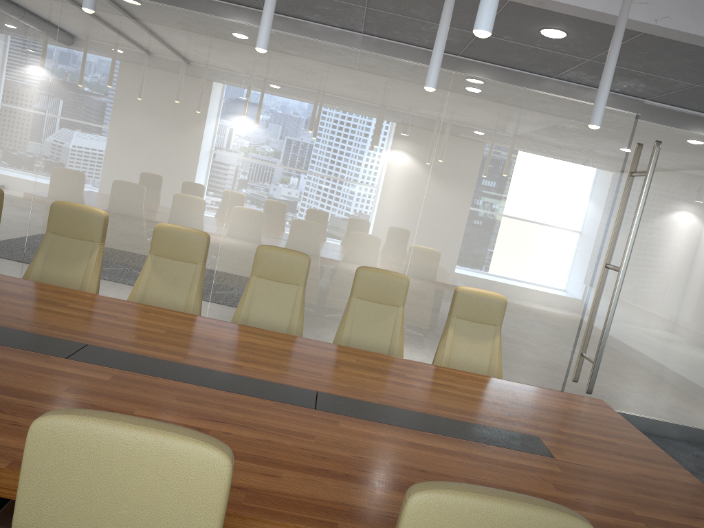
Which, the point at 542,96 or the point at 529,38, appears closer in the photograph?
the point at 529,38

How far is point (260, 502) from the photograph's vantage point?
2.04 meters

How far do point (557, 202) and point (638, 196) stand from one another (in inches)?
34.8

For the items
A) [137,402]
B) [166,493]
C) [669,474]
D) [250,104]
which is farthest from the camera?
[250,104]

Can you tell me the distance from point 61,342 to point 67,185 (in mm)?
3766

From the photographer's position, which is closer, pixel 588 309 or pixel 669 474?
pixel 669 474

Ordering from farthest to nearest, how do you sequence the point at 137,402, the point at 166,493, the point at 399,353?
the point at 399,353, the point at 137,402, the point at 166,493

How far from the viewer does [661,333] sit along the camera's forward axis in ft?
22.0

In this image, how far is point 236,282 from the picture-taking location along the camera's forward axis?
6519 mm

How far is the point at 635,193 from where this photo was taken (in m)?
6.50

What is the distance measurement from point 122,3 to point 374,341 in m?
4.30

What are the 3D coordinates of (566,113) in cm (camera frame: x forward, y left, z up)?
(634, -224, 157)

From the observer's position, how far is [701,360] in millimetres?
6758

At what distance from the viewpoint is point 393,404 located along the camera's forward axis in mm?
3285

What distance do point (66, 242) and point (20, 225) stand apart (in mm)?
2192

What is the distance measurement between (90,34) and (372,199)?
10.9 feet

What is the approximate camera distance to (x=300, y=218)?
6.44 metres

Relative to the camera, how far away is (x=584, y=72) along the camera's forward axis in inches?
228

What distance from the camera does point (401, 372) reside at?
3.92m

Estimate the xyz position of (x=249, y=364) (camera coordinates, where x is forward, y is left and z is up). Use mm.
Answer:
(3417, 572, -564)

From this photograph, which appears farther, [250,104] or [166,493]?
[250,104]

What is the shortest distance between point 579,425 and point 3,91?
6.18 metres

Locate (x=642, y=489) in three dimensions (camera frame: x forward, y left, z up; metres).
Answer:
(2.87, -1.37, -1.06)
